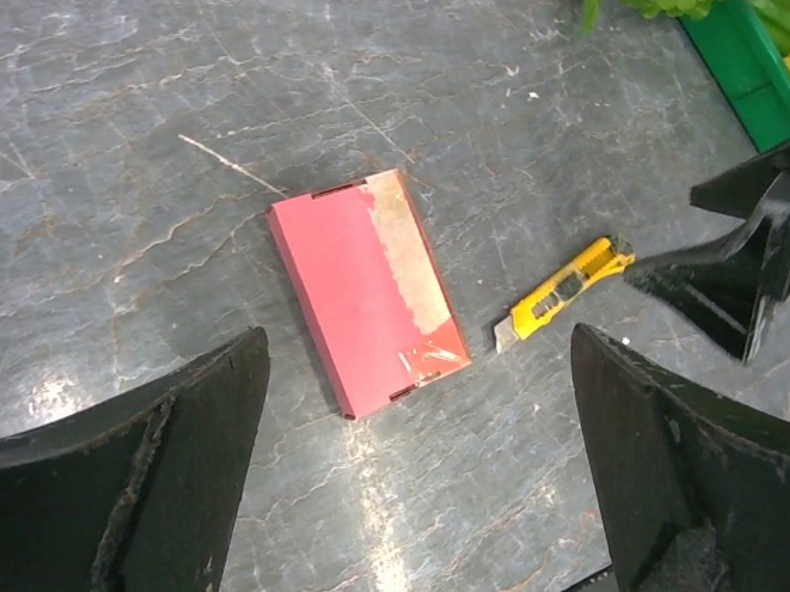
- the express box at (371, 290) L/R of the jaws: Left
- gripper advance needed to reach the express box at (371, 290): 114mm
